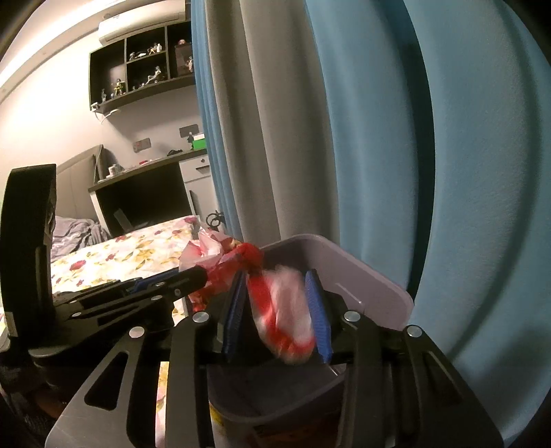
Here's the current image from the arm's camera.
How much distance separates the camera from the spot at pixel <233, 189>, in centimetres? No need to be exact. I'd estimate 44 centimeters.
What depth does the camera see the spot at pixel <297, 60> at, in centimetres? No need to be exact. Close to 24 centimeters.
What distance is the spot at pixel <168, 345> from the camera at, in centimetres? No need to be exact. 6 centimeters from the camera.
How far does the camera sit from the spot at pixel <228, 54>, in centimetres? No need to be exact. Roughly 31 centimeters.
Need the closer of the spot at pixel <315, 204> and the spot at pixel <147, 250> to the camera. Pretty sure it's the spot at pixel <315, 204>.
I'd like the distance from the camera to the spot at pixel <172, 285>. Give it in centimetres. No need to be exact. Estimated at 13 centimeters.
